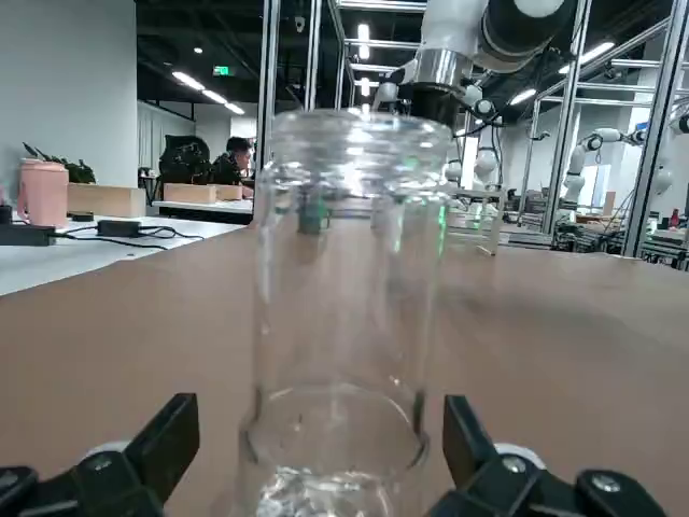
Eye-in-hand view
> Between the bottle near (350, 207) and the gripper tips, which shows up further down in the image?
the gripper tips
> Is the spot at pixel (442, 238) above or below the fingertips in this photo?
above
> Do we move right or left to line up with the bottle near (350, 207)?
right
